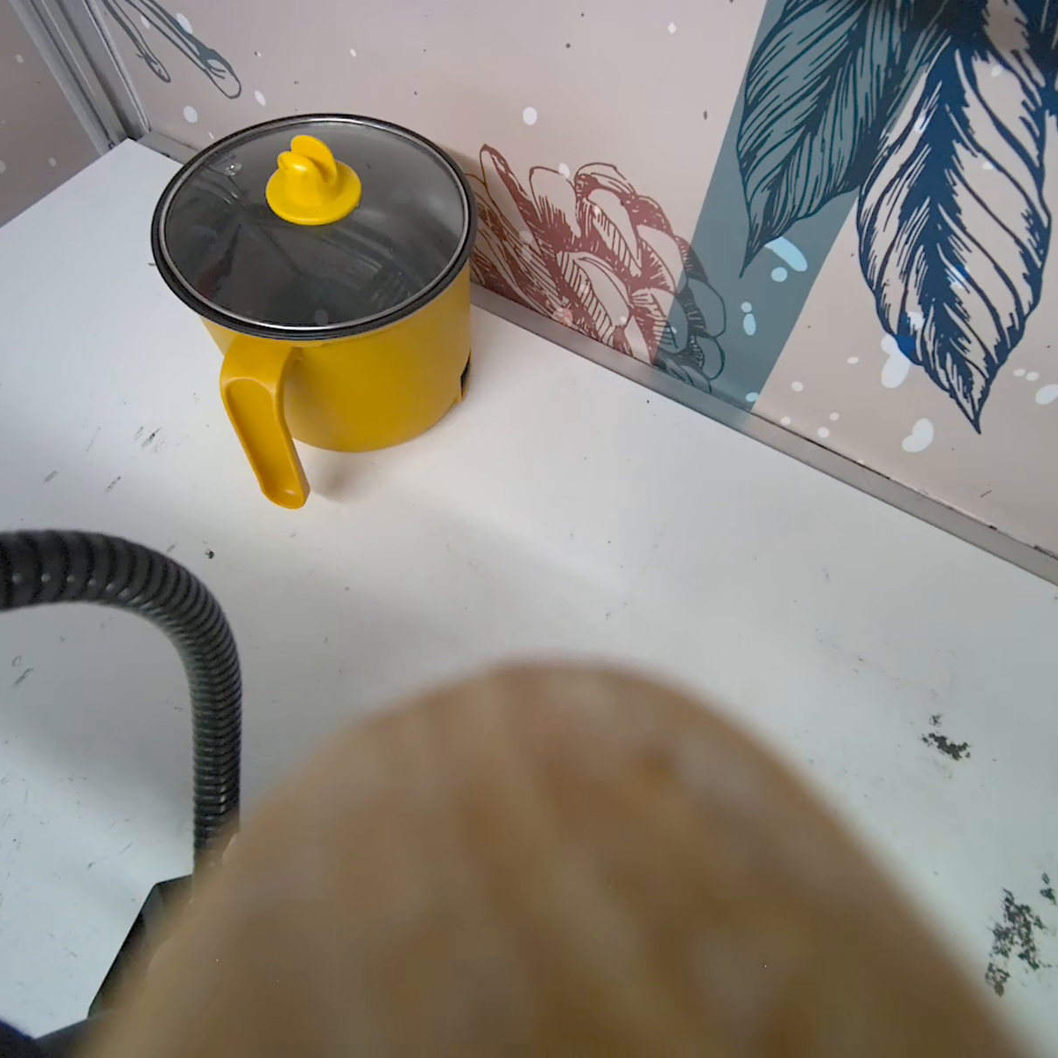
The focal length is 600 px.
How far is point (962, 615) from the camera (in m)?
0.396
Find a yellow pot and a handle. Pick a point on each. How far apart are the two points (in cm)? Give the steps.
Yellow pot: at (311, 244), depth ≈ 31.6 cm
Handle: at (253, 368), depth ≈ 29.3 cm
Difference across the image ≈ 7.0 cm
Depth difference = 31.6 − 29.3 = 2.3 cm
Total distance = √(difference across the image² + depth difference²) = √(7.0² + 2.3²) = 7.4 cm
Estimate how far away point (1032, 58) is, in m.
0.267
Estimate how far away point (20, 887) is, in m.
0.291
